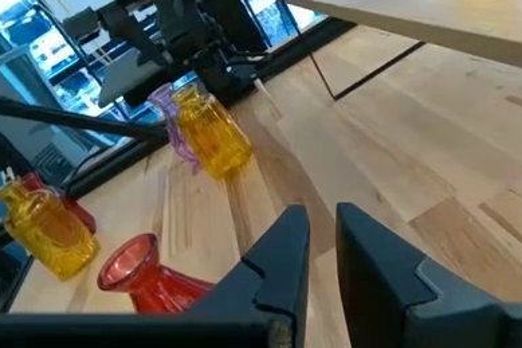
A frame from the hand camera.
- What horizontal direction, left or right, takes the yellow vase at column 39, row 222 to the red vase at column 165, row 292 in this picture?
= right
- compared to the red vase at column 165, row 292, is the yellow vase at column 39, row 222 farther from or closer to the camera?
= farther
